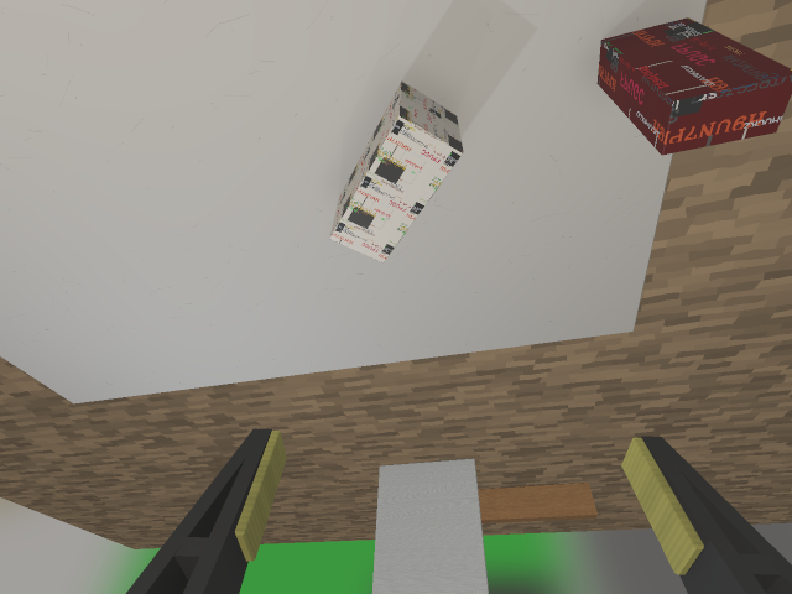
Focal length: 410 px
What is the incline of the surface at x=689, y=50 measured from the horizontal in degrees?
90°.

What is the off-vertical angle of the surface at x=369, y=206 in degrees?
90°.

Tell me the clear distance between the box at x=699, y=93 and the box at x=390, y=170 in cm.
14.6 cm.

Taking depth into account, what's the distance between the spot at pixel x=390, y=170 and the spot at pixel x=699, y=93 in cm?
24.9 cm.

